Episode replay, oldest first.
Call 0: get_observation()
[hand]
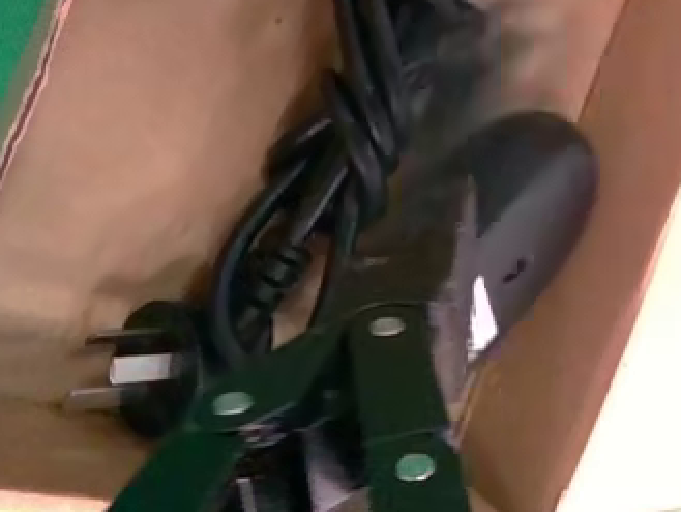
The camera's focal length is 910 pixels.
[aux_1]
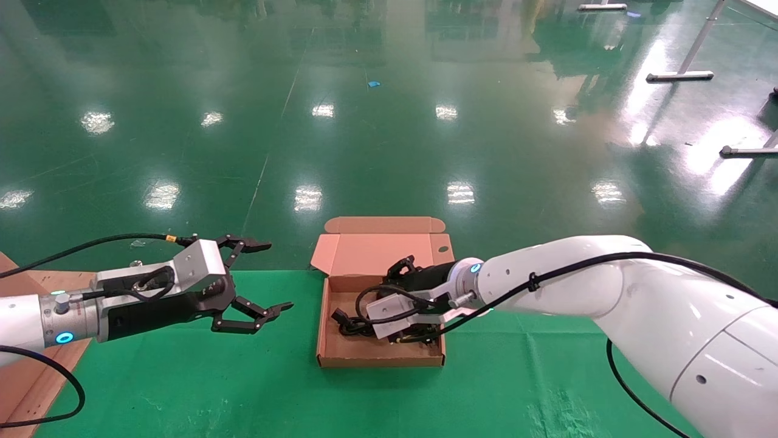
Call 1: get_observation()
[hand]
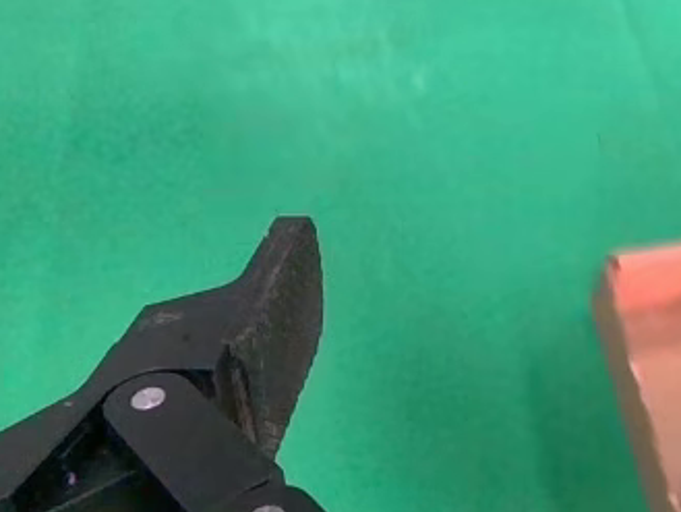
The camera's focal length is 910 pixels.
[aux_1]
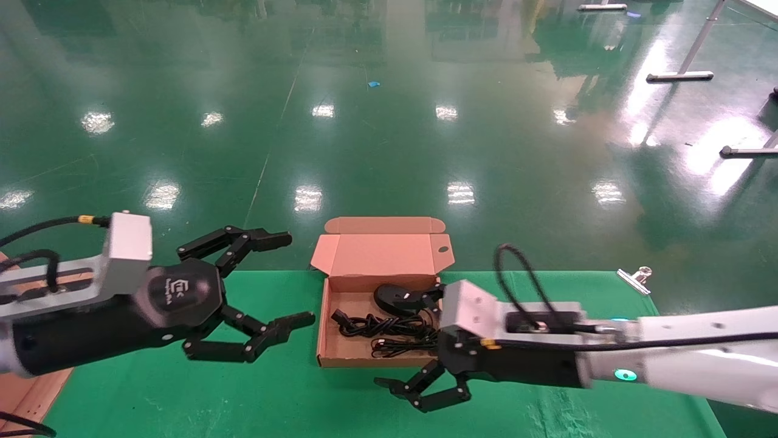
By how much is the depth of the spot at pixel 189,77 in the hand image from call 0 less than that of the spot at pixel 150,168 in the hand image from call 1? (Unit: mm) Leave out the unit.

263

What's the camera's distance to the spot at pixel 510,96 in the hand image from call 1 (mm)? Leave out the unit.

533

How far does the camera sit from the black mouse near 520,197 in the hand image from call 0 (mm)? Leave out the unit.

267

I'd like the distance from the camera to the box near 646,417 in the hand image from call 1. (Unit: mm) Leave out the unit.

388

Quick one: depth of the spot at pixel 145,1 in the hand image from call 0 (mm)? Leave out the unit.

239

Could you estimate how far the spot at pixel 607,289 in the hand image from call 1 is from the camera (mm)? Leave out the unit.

403

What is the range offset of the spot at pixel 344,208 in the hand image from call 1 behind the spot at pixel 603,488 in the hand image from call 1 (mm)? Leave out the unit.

95

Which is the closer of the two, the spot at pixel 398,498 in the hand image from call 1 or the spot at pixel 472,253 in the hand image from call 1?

spot at pixel 398,498 in the hand image from call 1

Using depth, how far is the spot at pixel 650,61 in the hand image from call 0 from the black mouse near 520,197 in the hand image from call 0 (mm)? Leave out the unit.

74

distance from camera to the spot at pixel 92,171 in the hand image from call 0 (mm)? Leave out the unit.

246

